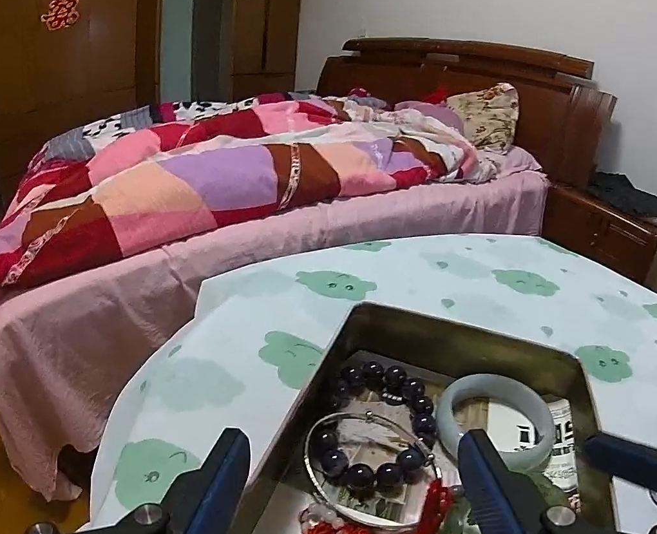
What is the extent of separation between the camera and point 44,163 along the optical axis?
1.227 m

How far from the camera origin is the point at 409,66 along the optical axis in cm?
214.2

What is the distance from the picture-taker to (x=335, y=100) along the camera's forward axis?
1.634 m

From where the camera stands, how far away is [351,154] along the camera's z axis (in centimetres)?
109.9

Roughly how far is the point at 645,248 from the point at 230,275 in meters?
1.514

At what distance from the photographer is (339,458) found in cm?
17.0

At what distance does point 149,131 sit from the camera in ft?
3.235

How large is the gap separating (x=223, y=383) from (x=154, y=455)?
0.209 ft

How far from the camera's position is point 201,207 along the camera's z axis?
0.783 meters

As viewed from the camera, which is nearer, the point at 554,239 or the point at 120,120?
the point at 554,239

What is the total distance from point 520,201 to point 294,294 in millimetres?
1337

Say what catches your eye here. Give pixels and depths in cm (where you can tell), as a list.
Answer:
- pale jade bangle (542, 424)
- open metal tin (477, 333): 22.2 cm
- dark purple bead bracelet (416, 388)
- patchwork quilt (232, 185): 83.2 cm
- thin silver bangle (348, 504)

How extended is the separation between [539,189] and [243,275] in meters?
1.478

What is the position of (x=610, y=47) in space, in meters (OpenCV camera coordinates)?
(1.287, -1.127, 1.318)

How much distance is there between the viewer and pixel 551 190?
147.1 cm

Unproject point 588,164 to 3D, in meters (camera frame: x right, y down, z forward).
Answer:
(1.106, -0.496, 1.422)

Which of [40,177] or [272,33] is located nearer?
[40,177]

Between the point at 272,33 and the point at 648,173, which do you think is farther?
the point at 272,33
